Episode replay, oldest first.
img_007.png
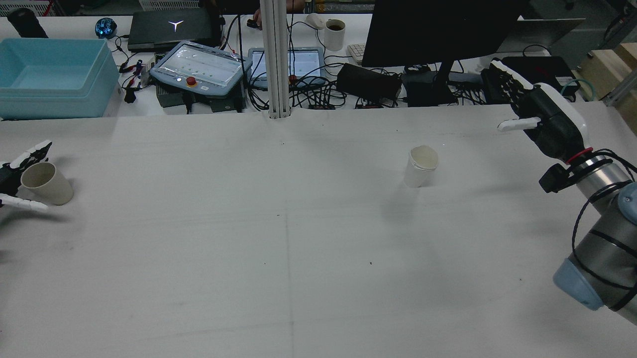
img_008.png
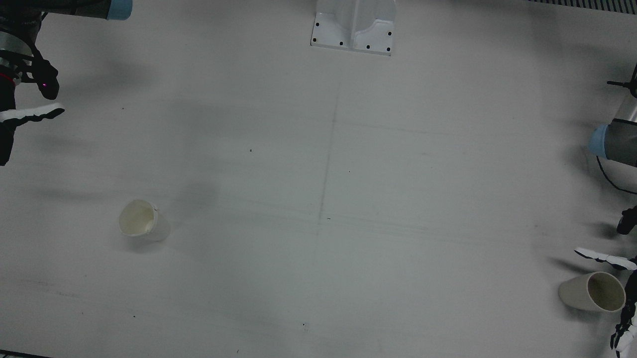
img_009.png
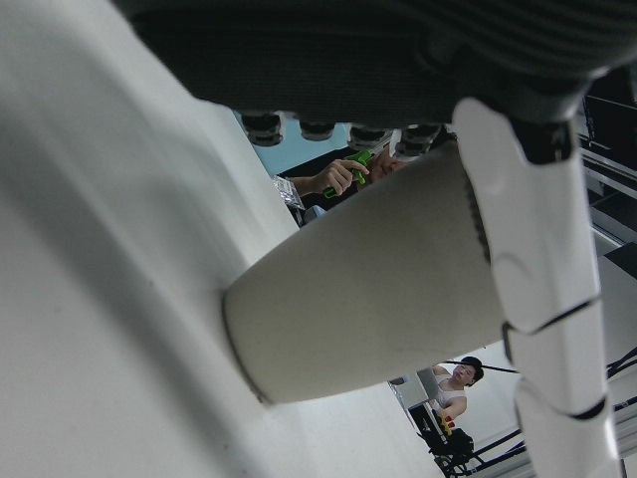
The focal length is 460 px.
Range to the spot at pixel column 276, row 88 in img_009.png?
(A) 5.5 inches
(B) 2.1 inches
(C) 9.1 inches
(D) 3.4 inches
(D) 3.4 inches
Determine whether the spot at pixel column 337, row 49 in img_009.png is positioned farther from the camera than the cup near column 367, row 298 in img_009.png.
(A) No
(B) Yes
(A) No
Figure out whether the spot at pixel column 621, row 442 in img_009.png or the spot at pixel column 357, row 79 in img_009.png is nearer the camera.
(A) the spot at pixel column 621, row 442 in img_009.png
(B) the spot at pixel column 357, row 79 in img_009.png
(B) the spot at pixel column 357, row 79 in img_009.png
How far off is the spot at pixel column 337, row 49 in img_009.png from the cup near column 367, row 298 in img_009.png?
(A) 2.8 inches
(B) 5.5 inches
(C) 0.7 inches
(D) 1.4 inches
(A) 2.8 inches
